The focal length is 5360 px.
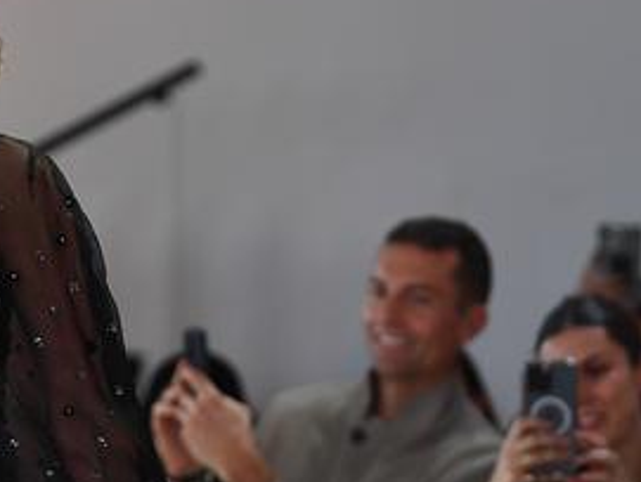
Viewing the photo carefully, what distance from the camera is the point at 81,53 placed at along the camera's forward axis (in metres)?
14.9

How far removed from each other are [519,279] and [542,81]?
49 cm

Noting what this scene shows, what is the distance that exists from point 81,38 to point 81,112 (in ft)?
0.69

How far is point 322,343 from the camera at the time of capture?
14163mm

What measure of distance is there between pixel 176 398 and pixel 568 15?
3.98m

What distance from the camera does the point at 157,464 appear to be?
18.8ft

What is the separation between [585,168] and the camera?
42.6ft

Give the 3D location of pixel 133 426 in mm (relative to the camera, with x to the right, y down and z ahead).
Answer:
(-199, 198, 5716)

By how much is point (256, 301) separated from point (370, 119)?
0.81m

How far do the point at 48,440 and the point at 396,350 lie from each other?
167 inches

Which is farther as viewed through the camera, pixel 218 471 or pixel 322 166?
pixel 322 166

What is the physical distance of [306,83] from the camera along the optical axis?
1407 cm

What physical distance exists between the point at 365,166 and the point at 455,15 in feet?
1.85

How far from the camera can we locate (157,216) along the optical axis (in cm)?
1478

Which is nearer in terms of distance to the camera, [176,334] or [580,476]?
[580,476]

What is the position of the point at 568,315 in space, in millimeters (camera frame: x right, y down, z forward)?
(438, 131, 9439)

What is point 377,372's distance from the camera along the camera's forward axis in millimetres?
9950

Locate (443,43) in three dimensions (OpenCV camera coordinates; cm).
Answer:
(31, -50, 1351)

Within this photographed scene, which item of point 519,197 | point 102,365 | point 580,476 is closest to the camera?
point 102,365

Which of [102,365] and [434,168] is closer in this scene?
[102,365]

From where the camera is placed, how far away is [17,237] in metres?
5.66

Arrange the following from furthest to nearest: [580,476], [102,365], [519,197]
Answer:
[519,197] > [580,476] > [102,365]

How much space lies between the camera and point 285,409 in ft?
33.1
